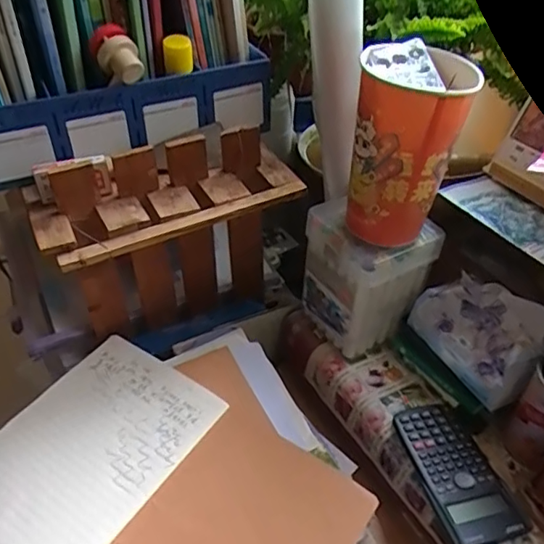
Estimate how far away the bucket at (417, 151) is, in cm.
57.0
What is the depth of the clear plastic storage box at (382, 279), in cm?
68.0
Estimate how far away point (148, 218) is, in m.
0.579
